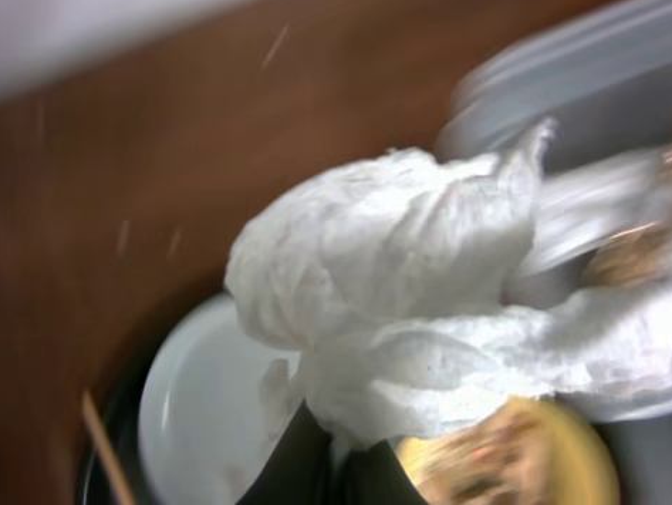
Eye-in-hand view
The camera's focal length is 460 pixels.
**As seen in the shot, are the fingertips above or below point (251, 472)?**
Above.

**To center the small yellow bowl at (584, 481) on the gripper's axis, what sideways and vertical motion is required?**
Right by 15.3 centimeters; down by 17.4 centimeters.

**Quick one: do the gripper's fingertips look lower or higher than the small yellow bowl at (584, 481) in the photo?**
Higher.

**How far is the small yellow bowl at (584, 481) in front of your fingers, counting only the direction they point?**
12.4 centimeters.

